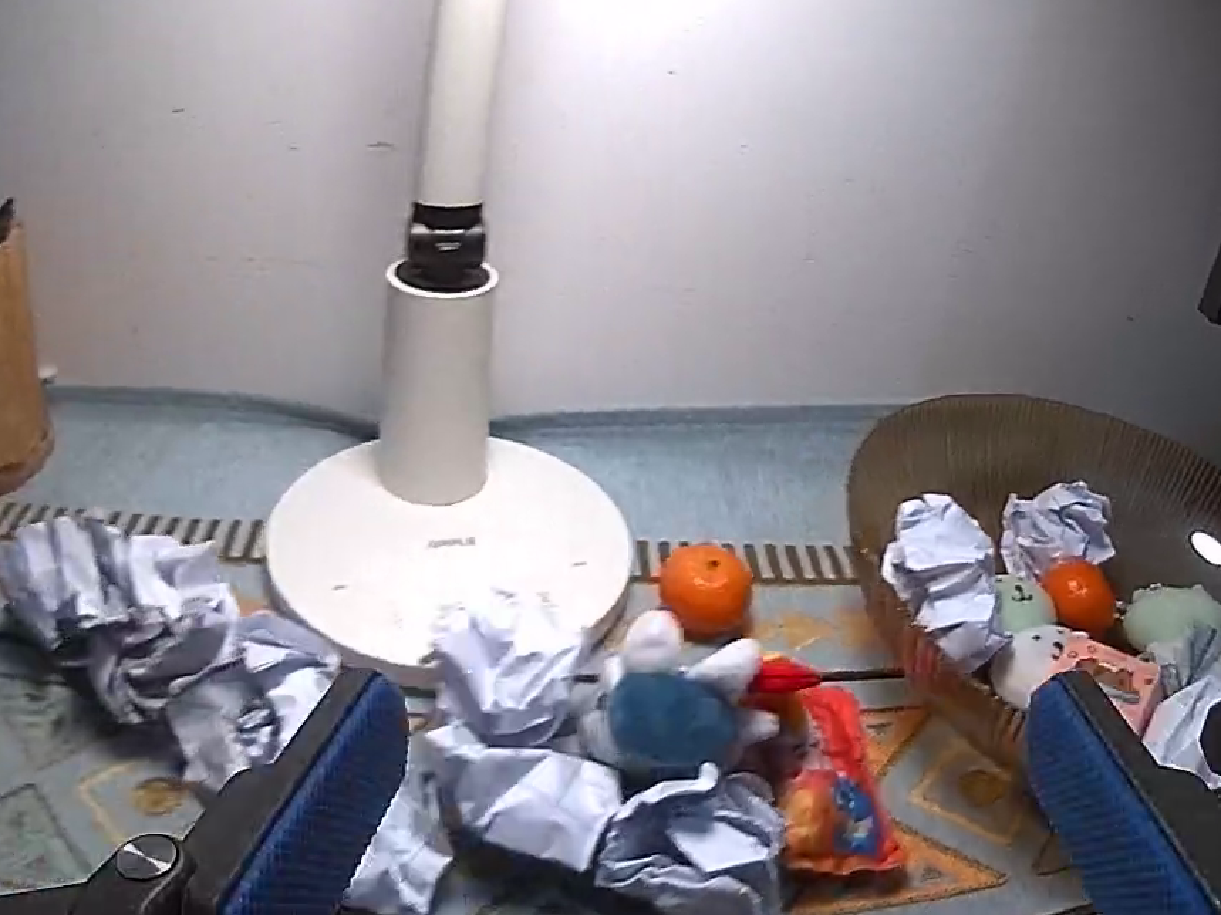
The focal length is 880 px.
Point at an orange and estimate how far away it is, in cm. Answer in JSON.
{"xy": [705, 584], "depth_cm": 34.9}
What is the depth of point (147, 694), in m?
0.236
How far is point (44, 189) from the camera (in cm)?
33.4
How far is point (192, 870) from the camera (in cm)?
6.6
